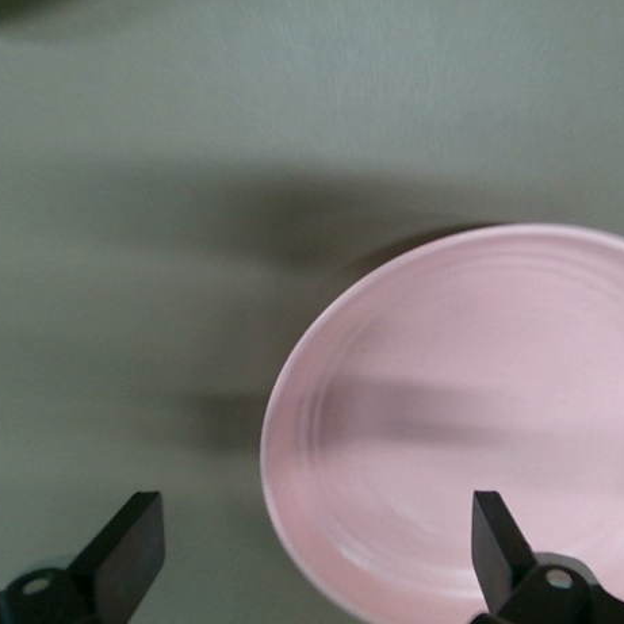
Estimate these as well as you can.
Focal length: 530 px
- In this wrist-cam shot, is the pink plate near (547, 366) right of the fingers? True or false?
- True.
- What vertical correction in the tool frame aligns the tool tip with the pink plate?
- Estimate: 3.0cm up.
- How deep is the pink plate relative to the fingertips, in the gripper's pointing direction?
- 6.8cm along the approach axis.
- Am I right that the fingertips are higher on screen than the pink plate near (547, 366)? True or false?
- False.
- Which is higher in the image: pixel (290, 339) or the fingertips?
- In the image, pixel (290, 339) appears higher than the fingertips.
